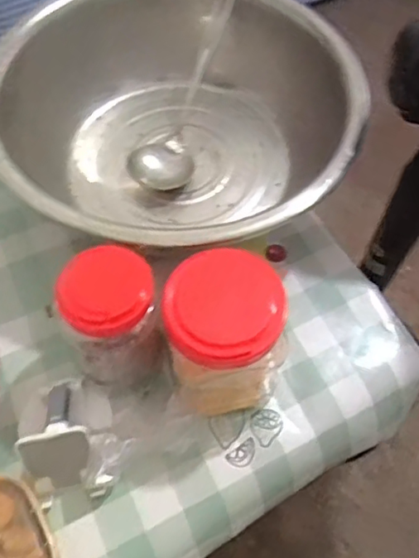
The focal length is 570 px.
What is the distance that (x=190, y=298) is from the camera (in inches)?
20.85

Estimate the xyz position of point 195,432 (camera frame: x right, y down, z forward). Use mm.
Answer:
(-15, 162, 632)

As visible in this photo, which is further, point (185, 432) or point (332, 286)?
point (332, 286)

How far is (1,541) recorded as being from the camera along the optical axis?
53.5 cm

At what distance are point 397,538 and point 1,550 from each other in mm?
932

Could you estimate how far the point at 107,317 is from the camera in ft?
1.715

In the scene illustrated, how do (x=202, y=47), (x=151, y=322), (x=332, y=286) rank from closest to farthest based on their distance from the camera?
(x=151, y=322)
(x=332, y=286)
(x=202, y=47)

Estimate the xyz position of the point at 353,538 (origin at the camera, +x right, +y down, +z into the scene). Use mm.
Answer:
(297, 526, 1220)

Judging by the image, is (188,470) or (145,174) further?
(145,174)

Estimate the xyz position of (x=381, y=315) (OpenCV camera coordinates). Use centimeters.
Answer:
(20.8, 4.4, 69.0)

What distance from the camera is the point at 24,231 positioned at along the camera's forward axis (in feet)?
2.537

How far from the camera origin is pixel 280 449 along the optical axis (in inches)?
24.68

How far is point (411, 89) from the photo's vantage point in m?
0.587

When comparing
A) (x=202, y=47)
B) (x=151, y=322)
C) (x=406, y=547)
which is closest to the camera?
(x=151, y=322)

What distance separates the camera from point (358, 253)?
67.09 inches

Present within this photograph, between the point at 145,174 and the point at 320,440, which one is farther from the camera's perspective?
the point at 145,174

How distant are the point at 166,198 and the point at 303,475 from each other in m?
0.387

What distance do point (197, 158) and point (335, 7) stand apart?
4.819 feet

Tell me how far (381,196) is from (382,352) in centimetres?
96.4

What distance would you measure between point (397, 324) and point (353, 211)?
96.0 cm

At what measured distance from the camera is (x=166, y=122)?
83.9cm

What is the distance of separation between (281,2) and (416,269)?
0.944 m

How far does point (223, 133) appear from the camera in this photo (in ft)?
2.696
